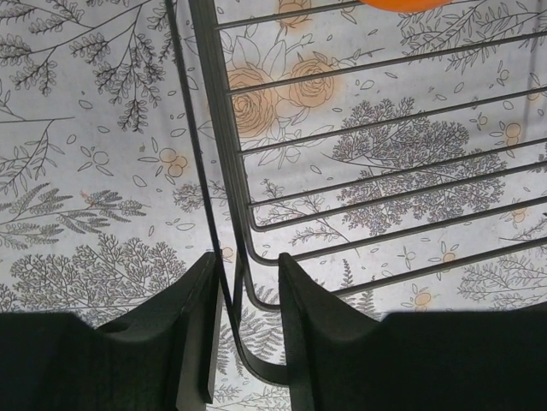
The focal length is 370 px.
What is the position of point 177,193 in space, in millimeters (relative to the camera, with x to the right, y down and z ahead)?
(-57, -7, 216)

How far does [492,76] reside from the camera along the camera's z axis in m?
0.23

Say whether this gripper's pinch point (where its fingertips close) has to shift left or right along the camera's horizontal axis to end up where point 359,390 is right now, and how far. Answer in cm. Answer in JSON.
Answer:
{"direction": "right", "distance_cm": 2.1}

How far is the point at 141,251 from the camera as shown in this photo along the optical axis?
22.4cm

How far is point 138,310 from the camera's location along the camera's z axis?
0.09 metres

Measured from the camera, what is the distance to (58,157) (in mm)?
195

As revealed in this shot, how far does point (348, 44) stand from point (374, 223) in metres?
0.11

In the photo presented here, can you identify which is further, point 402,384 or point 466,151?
point 466,151

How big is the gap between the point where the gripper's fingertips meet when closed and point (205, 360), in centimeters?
5.8

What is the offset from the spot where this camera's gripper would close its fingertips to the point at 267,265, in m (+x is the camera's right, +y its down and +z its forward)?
(0.006, 0.020, 0.097)

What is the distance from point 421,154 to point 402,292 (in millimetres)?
104

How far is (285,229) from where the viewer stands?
0.24 m

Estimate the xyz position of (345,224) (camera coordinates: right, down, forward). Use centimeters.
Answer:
(4.8, 1.3, 24.7)

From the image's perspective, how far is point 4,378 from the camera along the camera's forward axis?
0.03 m

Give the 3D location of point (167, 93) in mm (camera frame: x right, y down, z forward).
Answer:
(-58, -60, 196)

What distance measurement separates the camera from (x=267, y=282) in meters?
0.25

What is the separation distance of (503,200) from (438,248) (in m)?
0.06

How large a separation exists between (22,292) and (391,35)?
267 millimetres

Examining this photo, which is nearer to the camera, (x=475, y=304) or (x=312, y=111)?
(x=312, y=111)

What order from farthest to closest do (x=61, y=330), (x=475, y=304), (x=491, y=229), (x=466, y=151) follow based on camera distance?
(x=475, y=304) → (x=491, y=229) → (x=466, y=151) → (x=61, y=330)

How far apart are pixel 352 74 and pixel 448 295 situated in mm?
186

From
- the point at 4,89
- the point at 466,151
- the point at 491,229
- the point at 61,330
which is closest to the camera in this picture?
the point at 61,330

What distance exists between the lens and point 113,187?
0.21 m

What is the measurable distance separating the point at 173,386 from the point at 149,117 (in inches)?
6.60

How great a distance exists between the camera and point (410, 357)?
0.108 ft

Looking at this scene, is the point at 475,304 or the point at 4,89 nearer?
the point at 4,89

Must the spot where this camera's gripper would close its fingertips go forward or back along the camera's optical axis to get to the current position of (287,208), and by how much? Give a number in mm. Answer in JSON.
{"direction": "forward", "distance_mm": 86}
